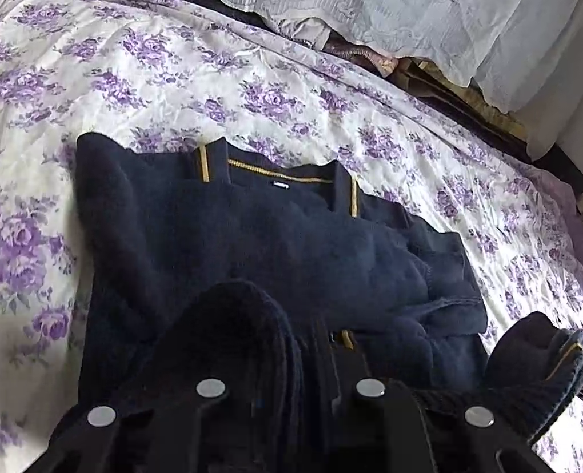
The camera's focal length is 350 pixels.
Depth check: which is nearer the camera, point (379, 114) or point (551, 149)?
Point (379, 114).
For the log: distance between point (530, 64) and point (551, 149)? A rough figure will do.
35 cm.
Point (504, 135) and point (379, 114): distance? A rough figure will do.
51 cm.
Identify the one closer to the camera: point (300, 288) or point (504, 135).
Point (300, 288).
Work out how far point (179, 4) is from the camera's viewpoint. A rough figure will do.
41 cm.
